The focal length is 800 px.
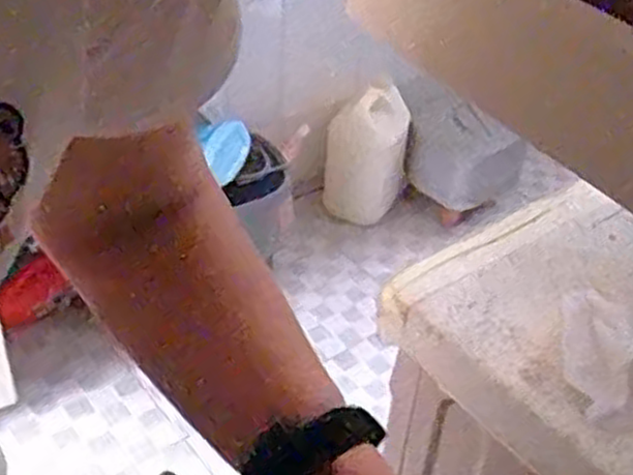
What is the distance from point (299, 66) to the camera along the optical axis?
79.49 inches

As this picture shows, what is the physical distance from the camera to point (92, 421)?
1.602 meters

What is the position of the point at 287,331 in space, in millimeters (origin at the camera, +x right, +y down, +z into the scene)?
(-15, 48, 415)

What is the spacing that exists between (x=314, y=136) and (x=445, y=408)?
1.432m

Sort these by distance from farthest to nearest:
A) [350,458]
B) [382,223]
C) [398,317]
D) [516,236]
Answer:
[382,223] > [516,236] > [398,317] > [350,458]

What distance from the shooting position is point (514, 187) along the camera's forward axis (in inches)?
90.61

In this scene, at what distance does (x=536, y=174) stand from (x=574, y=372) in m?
1.792

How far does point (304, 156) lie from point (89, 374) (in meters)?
0.777

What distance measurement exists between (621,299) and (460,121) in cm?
156.2

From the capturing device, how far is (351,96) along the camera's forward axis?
195.7 cm

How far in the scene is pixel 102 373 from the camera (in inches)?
66.09

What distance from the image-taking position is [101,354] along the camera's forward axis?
1.711 m

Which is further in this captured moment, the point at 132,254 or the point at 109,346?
the point at 109,346

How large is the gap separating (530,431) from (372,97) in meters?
1.534

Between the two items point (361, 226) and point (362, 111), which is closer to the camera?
point (362, 111)

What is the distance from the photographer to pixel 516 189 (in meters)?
2.308

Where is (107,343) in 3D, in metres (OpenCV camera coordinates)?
(-0.432, 0.218, 1.724)

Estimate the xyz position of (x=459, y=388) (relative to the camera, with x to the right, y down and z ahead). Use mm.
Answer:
(105, 111, 587)

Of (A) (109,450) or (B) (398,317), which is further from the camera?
(A) (109,450)

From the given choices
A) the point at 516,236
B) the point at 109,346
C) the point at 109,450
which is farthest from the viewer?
the point at 109,346

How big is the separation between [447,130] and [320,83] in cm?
38.6

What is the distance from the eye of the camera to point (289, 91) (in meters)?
2.044

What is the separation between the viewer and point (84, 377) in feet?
5.478
